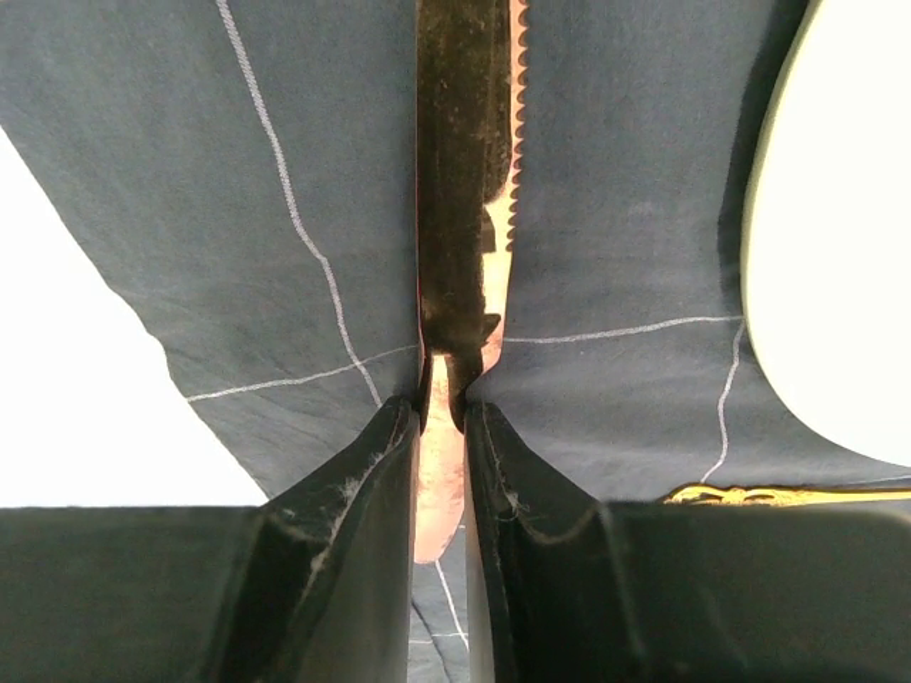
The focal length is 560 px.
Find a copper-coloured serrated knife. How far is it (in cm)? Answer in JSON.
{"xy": [470, 39], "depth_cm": 8.7}
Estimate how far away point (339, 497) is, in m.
0.078
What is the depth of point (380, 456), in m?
0.096
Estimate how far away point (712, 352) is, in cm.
14.1
